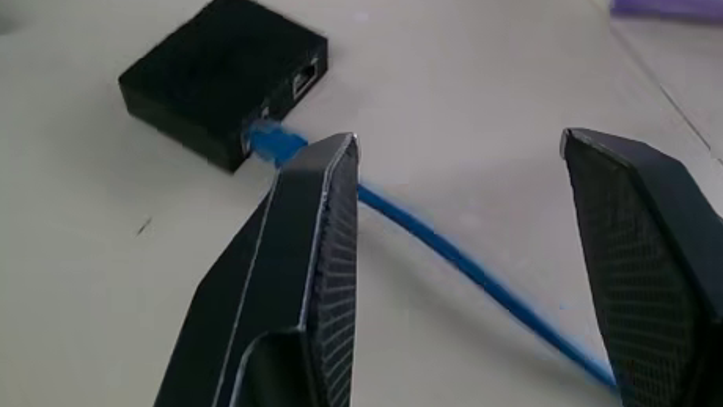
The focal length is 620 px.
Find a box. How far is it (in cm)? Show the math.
Pixel: (223, 76)
Edges: (167, 134), (278, 14)
Apparent size = √((278 − 167)² + (134 − 14)²) = 163 px
True size ≈ 5.6 cm
Distance from the camera = focal length × true size / apparent size = 620 × 5.6 / 163 = 21.3 cm
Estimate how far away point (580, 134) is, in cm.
9.8
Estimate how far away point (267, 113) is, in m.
0.20
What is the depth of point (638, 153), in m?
0.08
